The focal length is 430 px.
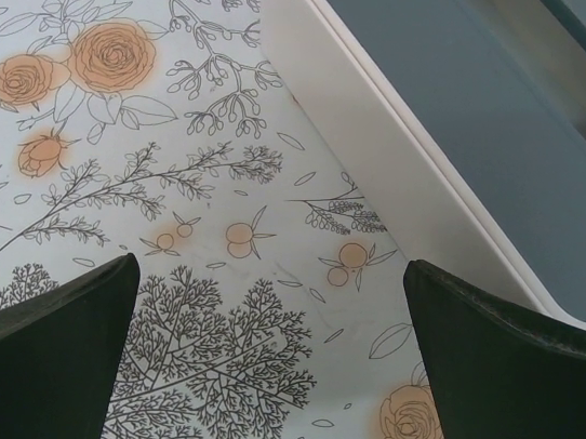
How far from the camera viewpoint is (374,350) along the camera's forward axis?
0.553ft

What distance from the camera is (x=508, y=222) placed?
125 millimetres

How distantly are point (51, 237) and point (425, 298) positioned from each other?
14.5 cm

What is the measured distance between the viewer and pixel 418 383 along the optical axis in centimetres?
16.7

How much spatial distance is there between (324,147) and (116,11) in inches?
4.77

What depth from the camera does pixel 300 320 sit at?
0.169 metres

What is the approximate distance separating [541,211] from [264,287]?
100 millimetres

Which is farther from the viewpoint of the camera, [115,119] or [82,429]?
[115,119]

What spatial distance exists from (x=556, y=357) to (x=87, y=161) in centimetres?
17.6

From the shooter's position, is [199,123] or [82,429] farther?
[199,123]

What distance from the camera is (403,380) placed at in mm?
167

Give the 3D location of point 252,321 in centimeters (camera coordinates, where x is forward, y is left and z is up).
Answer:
(16.7, 1.6, -4.0)

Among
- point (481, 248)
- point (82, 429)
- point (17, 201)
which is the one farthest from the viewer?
point (17, 201)

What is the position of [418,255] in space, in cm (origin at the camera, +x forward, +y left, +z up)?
(16.9, -4.9, -1.4)

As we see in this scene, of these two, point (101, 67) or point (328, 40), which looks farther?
point (101, 67)

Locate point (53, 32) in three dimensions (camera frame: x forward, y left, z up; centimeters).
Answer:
(19.3, 11.3, 8.8)

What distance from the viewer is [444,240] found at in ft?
0.474

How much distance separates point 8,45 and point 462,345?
8.77 inches

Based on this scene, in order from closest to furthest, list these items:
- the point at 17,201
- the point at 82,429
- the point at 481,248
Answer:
the point at 82,429, the point at 481,248, the point at 17,201

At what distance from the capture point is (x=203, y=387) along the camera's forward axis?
159 mm

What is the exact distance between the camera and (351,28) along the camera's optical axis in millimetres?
138

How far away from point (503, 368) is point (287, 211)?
0.108 m

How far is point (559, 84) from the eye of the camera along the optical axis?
147mm
